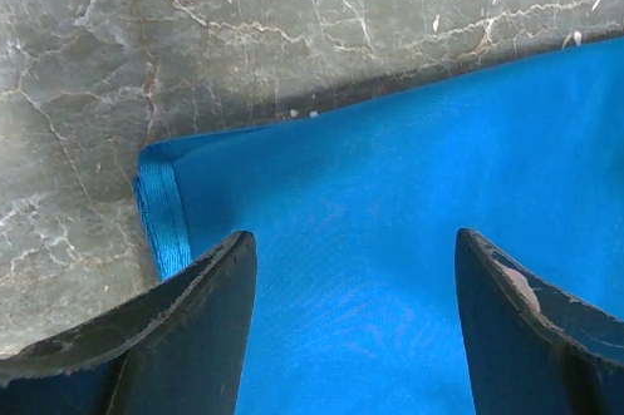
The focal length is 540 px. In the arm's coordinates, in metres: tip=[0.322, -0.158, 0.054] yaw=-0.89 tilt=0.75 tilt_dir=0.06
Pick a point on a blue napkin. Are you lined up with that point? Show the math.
Blue napkin: at (519, 152)
Going straight down, the gripper lands at: (298, 201)
Offset right in the image ≈ 0.098 m
Offset up in the image ≈ 0.005 m
Image right, in the arm's axes = (cos(yaw), sin(yaw)) = (cos(-0.89), sin(-0.89)) = (0.629, -0.777)
Image up, in the arm's axes = (-sin(yaw), cos(yaw)) = (0.777, 0.629)
Move = offset right × image right + offset up × image up = 0.098 × (0.629, -0.777) + 0.005 × (0.777, 0.629) = (0.066, -0.073) m
Goal = tip + move = (0.322, -0.158) + (0.066, -0.073) = (0.388, -0.231) m
Length of the move = √(0.066² + (-0.073)²) = 0.098 m
Lined up (within 0.02 m)? 0.098 ≥ 0.02, so no
